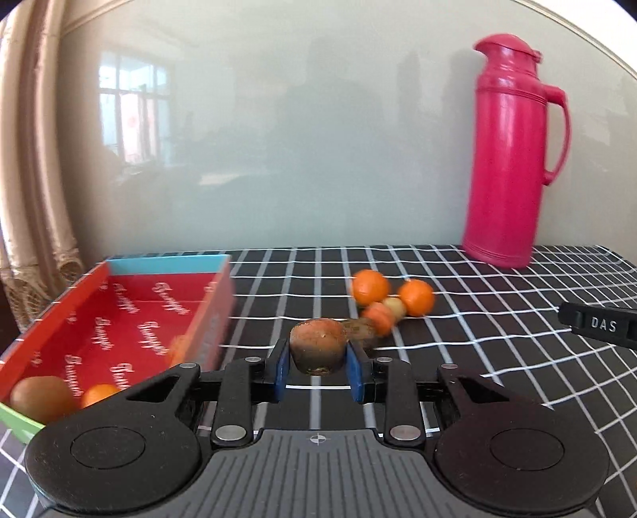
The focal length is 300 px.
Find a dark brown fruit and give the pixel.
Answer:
(360, 331)

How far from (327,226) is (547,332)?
1.254 ft

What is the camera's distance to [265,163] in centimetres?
46.7

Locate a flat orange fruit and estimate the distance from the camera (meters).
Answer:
[378,317], 0.268 meters

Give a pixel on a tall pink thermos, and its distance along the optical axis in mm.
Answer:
(514, 155), 349 mm

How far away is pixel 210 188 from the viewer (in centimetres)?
48.2

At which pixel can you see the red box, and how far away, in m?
(68, 307), 0.224 m

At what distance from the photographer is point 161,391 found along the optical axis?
0.262 feet

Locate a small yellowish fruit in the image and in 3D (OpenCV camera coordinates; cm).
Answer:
[395,306], at (7.7, 3.1, 28.8)

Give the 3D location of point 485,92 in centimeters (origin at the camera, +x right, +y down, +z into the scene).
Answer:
(25.7, -27.9, 33.9)

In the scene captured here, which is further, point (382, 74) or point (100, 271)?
point (382, 74)

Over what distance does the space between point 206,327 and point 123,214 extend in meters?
0.437

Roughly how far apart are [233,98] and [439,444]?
0.517 m

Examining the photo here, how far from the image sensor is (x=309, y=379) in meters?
0.232

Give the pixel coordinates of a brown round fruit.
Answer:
(317, 346)

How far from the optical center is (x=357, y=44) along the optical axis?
1.239ft

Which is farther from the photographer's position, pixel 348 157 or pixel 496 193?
pixel 348 157

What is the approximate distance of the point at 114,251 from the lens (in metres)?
0.524

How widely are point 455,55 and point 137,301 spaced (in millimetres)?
630

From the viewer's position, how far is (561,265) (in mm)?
412

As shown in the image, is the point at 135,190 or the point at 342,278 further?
the point at 135,190

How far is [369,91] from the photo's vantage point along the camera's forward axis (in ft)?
1.361

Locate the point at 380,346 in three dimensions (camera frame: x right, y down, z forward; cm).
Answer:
(5.7, 6.6, 26.6)
